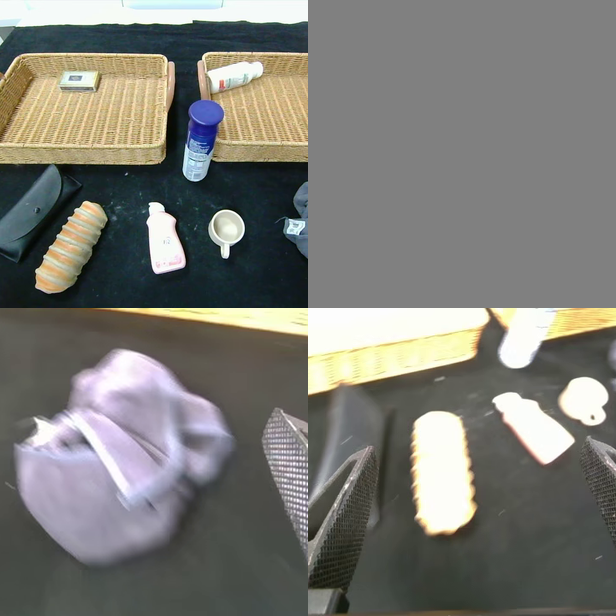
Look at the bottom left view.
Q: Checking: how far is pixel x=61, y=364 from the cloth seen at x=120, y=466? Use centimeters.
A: It's about 14.3 cm.
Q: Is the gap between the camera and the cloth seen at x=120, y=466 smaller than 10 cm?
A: no
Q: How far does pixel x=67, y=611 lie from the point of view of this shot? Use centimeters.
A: Depth: 27.9 cm.
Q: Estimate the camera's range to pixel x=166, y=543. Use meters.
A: Around 0.295 m.
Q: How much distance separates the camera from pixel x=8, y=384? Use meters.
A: It's about 0.343 m away.
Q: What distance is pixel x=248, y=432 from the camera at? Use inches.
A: Pixel x=248, y=432 sits about 12.8 in away.
